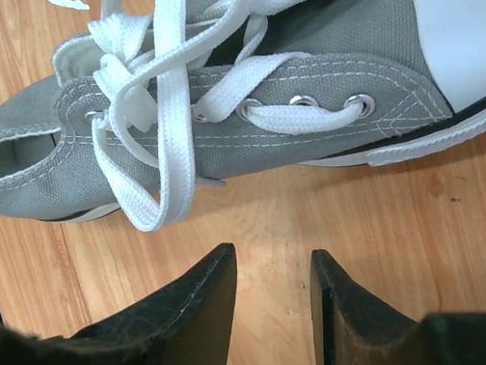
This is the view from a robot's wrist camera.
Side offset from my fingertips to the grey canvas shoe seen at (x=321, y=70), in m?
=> right: 0.015
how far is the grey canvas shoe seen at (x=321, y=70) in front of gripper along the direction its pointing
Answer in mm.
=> 22
